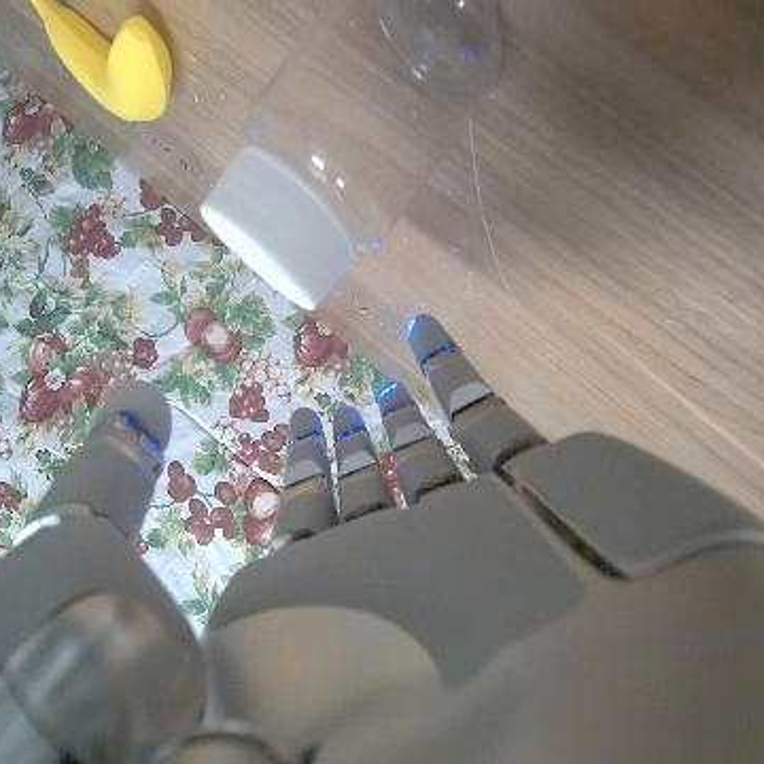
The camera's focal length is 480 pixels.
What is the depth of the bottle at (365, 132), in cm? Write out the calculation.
Real size ≈ 4.3 cm
Edges: (280, 73), (426, 174)
Size in the image = √((426 - 280)² + (174 - 73)²) = 178 px
Distance from the camera = focal length · real size / size in the image = 480 · 4.3 / 178 = 11.6 cm
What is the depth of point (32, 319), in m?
0.733
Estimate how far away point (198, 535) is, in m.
0.680
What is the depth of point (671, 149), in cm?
11.5
